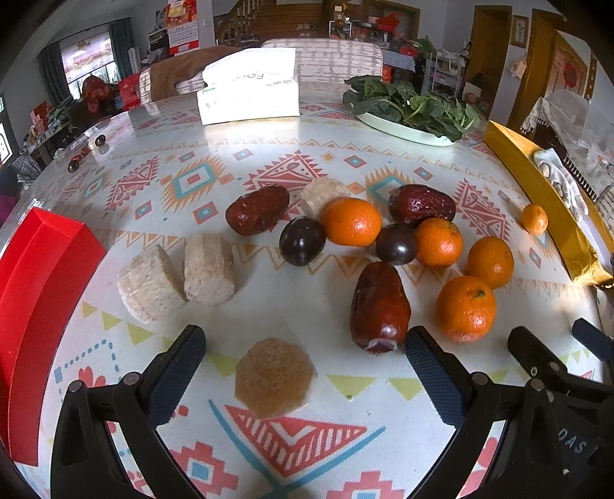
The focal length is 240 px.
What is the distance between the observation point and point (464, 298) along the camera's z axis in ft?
0.308

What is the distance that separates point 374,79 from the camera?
271 millimetres

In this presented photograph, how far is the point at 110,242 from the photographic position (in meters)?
0.151

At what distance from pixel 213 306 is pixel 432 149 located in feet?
0.957

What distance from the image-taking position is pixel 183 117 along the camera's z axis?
0.321m

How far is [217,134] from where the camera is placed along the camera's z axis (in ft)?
0.840

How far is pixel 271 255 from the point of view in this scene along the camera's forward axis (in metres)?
0.143

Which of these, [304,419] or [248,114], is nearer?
[304,419]

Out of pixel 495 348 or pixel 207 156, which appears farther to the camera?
pixel 207 156

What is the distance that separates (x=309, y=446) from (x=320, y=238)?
10.6cm

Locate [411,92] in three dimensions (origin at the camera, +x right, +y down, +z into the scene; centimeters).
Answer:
(13.7, -21.6, 22.8)

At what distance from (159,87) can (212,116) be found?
26.58 inches

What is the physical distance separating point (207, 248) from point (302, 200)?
67mm

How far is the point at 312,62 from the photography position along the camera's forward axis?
1.855ft

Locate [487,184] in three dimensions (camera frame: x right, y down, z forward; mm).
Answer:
(213, -87, 206)

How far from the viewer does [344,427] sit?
8.7 centimetres

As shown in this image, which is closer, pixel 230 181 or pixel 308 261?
pixel 308 261

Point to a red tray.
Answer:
(34,291)
